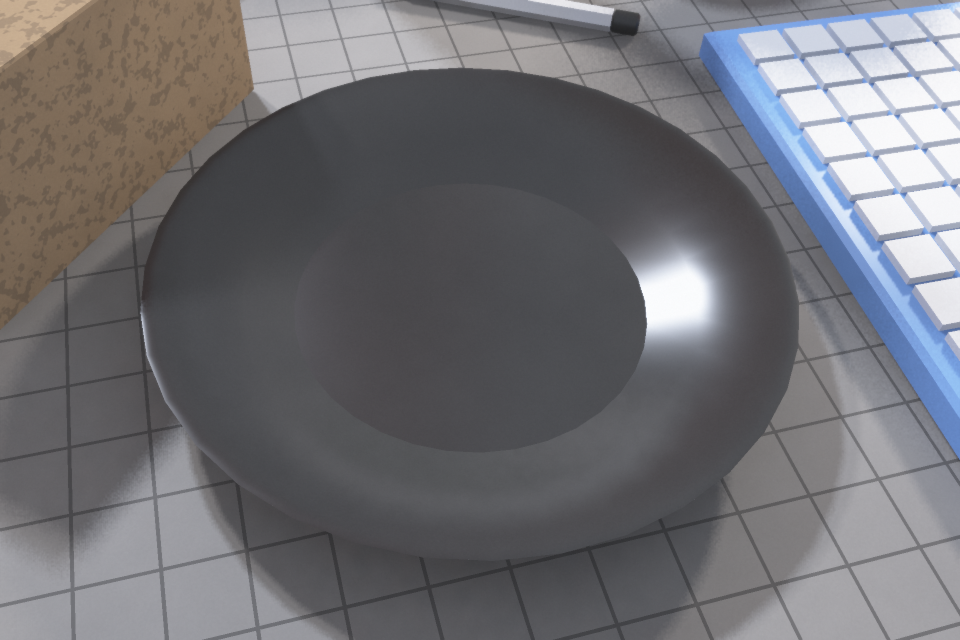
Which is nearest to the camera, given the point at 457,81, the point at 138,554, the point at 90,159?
the point at 138,554

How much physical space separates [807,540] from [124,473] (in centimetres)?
18.5

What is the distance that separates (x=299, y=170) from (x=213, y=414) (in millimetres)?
103

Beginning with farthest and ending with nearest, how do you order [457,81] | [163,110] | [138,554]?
1. [457,81]
2. [163,110]
3. [138,554]

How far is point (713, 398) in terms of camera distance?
0.279m

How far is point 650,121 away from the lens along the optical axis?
13.61 inches

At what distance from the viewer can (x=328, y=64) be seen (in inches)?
15.53

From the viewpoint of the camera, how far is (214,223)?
0.313 m

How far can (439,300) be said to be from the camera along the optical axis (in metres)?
0.313

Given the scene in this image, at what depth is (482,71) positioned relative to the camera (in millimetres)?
360

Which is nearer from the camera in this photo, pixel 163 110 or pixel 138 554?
pixel 138 554

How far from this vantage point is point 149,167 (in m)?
0.340

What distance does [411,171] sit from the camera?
347mm

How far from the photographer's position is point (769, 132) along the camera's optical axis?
36.0 centimetres

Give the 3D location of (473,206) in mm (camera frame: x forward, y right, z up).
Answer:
(341, -2, 38)

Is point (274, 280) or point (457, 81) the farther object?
point (457, 81)

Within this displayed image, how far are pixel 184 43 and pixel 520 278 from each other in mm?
136

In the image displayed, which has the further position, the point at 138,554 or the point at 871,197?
the point at 871,197

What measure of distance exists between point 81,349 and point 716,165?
0.208 m

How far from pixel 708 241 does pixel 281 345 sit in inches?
5.39

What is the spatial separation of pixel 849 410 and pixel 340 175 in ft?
0.585

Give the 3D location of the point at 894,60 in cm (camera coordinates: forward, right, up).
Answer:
(38.2, 15.7, 9.8)

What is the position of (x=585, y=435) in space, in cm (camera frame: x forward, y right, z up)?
(28.1, 2.9, -3.2)
